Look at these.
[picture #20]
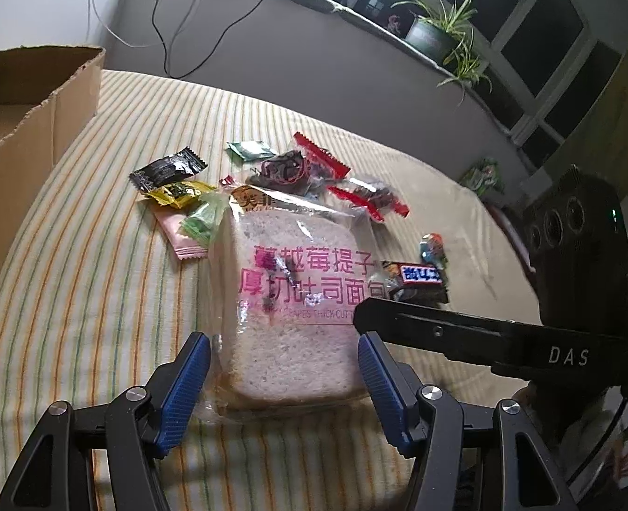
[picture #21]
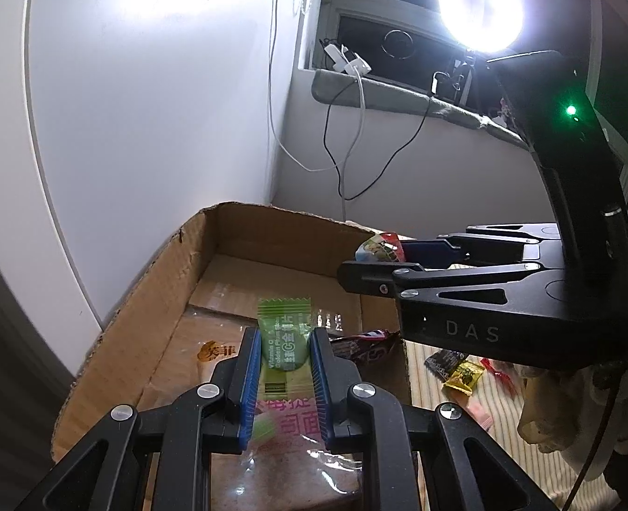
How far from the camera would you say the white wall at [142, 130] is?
15 centimeters
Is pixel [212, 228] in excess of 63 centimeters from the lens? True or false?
false
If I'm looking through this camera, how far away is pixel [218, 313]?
23 centimeters
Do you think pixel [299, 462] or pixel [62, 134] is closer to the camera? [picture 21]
pixel [62, 134]
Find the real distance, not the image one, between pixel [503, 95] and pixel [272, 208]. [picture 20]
213 centimeters
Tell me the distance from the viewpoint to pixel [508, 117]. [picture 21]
107 centimeters
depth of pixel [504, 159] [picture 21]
60 centimeters
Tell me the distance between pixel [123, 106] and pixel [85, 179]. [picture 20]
12 centimeters
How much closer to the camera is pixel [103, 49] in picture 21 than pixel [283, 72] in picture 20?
50 centimeters
